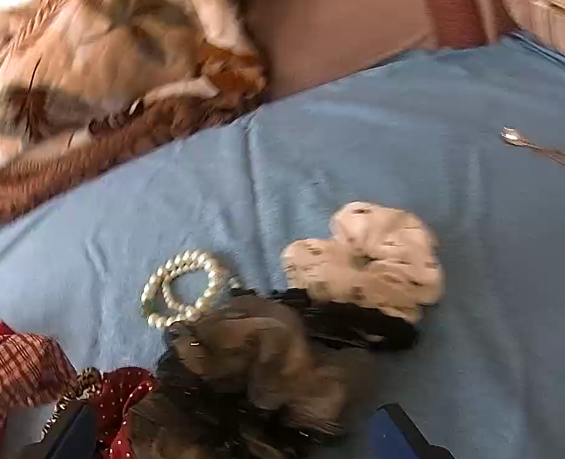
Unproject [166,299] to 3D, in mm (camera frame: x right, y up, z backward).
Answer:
(-85, -50, -271)

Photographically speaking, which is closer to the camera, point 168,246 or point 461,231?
point 461,231

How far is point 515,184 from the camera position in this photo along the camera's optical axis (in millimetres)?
255

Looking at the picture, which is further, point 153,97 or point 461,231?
point 153,97

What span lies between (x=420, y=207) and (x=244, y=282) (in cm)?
13.8

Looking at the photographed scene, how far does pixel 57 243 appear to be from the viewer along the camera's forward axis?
0.391 m

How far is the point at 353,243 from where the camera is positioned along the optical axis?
219 mm

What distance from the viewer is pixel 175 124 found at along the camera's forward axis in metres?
0.482

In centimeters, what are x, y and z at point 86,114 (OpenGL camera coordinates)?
(-24.6, 16.0, -43.7)

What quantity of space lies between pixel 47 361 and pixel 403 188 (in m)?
0.261

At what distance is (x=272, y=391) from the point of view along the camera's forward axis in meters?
0.133

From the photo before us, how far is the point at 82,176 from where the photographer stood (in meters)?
0.491

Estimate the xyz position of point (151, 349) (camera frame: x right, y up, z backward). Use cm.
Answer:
(-8.9, -8.1, -24.2)

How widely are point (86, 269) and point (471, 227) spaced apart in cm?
33.2

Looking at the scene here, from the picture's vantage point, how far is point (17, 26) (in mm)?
540

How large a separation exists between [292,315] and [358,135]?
0.841ft

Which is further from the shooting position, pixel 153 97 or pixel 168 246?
pixel 153 97

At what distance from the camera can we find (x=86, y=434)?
85 mm

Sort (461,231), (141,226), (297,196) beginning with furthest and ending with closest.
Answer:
(141,226) → (297,196) → (461,231)

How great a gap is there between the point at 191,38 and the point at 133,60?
7.8cm

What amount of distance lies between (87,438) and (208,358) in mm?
57

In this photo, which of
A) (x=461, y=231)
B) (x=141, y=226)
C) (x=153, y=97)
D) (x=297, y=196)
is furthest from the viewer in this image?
(x=153, y=97)

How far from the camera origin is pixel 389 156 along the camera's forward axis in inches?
12.60
